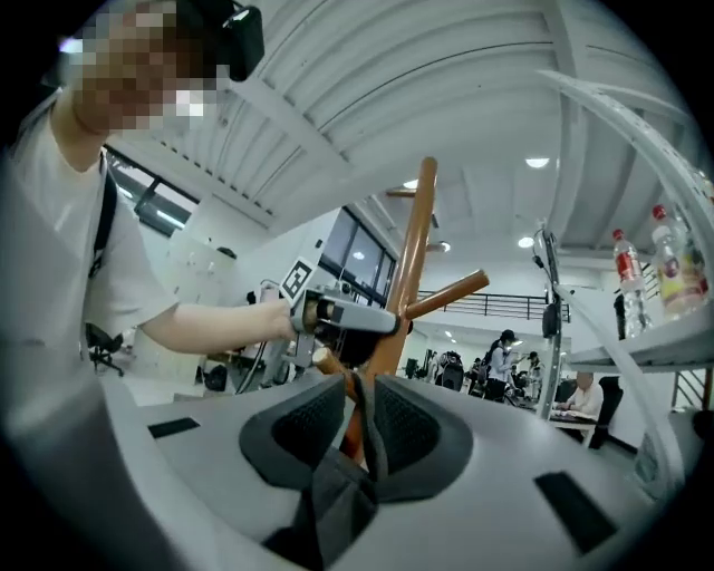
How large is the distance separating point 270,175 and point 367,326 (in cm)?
241.6

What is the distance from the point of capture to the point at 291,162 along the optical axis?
1.510 m

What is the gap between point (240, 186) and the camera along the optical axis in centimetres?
201.1

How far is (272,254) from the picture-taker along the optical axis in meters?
2.782

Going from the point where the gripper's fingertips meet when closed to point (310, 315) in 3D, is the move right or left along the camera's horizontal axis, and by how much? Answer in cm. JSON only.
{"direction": "left", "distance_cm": 5.8}

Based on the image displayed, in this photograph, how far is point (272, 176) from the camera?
1.743 meters

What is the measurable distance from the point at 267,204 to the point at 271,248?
2.482ft

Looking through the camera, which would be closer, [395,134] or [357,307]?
[357,307]

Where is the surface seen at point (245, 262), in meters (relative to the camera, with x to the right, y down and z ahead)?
(-1.832, -0.428, 2.434)

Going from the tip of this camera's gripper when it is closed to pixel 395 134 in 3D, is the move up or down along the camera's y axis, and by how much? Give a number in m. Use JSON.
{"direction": "up", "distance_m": 1.271}

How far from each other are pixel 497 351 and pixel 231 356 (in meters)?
3.876

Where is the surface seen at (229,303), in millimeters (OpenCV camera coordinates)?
(-1992, 233, 2222)

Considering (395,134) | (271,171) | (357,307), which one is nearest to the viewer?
(357,307)

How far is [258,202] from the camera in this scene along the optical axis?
231.0cm

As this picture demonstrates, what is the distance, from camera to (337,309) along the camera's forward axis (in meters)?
0.192

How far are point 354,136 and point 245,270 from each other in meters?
2.420

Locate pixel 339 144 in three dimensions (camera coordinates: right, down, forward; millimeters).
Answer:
(-169, -1311, 1246)

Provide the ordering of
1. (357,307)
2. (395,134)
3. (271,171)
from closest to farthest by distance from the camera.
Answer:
1. (357,307)
2. (395,134)
3. (271,171)

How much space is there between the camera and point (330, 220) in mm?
3689

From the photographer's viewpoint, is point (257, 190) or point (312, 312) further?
point (257, 190)

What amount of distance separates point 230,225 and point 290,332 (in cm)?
295.6

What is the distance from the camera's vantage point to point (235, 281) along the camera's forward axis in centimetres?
231.3

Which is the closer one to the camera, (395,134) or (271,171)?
(395,134)

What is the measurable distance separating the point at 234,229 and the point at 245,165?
1.056 m

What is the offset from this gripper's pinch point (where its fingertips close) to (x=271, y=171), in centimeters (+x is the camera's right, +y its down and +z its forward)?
(-105.1, -149.1, 156.9)

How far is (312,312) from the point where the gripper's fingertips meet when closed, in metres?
0.130

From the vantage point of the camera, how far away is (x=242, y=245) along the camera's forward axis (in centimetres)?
238.2
